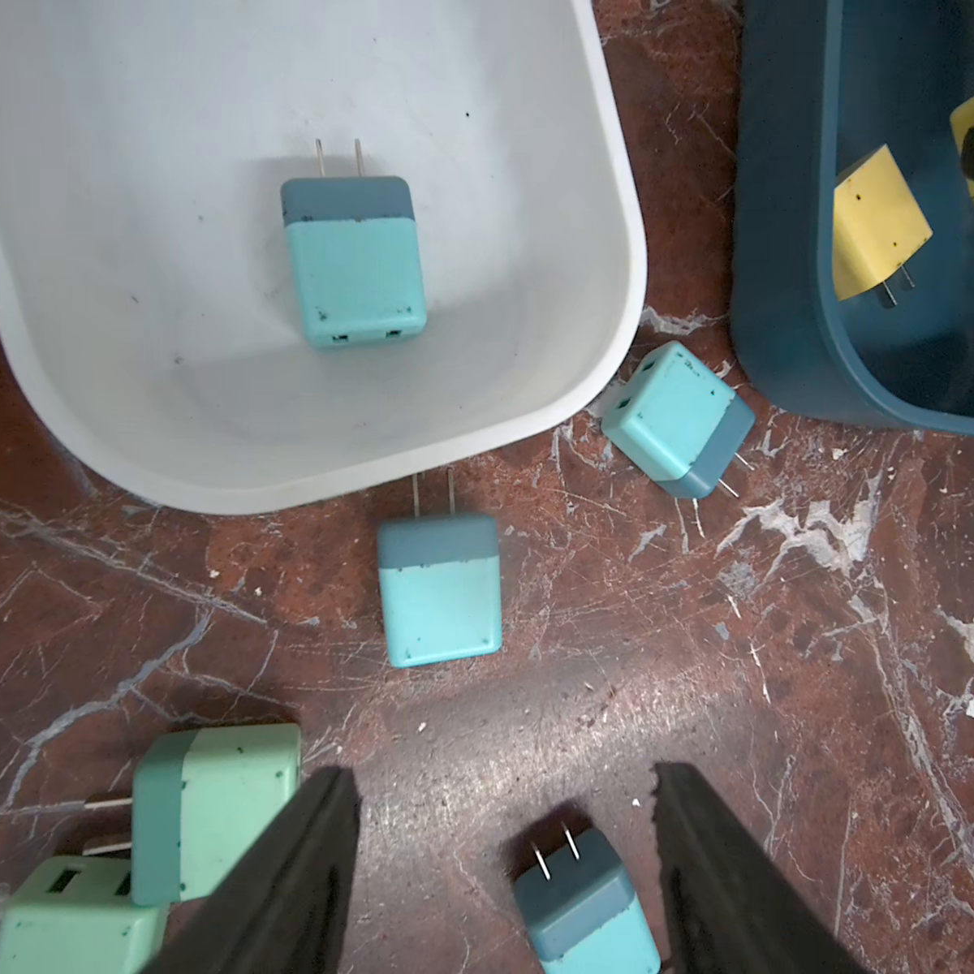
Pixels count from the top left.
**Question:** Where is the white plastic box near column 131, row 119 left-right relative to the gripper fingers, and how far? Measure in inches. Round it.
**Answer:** My estimate is 5 in to the left.

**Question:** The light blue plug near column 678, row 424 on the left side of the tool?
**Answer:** No.

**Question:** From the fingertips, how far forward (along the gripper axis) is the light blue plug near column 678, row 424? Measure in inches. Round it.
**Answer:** That'd be 5 in.

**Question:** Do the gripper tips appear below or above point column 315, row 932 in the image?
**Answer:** The gripper tips appear above point column 315, row 932 in the image.

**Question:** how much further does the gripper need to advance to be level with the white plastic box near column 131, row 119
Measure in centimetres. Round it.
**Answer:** 15 cm along the approach axis.

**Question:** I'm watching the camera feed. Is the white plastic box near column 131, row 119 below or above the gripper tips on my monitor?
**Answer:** In the image, the white plastic box near column 131, row 119 is above the gripper tips.

